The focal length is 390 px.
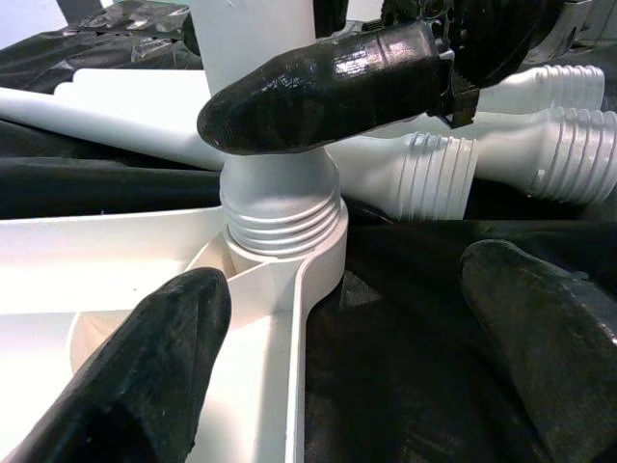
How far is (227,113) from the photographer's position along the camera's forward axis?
11.1 cm

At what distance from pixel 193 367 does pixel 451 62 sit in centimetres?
10.2

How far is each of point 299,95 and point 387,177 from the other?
10.6 cm

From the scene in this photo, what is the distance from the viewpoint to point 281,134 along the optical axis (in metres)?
0.112

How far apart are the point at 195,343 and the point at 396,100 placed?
0.264 ft

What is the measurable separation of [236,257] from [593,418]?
142 millimetres

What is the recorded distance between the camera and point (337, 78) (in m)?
0.101

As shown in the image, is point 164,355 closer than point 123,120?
Yes

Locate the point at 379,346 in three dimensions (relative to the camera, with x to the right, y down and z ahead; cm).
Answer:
(2.7, 5.1, 17.1)

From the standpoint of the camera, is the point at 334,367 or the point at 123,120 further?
the point at 123,120

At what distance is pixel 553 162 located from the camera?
0.191 meters

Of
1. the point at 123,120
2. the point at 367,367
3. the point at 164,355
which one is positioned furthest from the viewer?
the point at 123,120

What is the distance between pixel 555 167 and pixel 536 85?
5.0 centimetres

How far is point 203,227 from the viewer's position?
0.202 metres

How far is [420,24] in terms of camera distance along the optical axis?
0.345 ft

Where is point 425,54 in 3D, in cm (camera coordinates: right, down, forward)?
(2.9, -4.6, 10.4)

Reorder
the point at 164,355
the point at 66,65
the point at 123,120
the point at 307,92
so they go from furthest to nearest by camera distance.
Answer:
1. the point at 66,65
2. the point at 123,120
3. the point at 307,92
4. the point at 164,355

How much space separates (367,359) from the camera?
0.167 meters

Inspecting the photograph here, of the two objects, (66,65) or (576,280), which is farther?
(66,65)

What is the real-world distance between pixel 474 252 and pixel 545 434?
4.3 cm

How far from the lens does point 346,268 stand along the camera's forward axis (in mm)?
205

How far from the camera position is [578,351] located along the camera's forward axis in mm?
65

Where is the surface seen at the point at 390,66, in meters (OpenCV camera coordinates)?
(0.020, -0.043, 0.104)
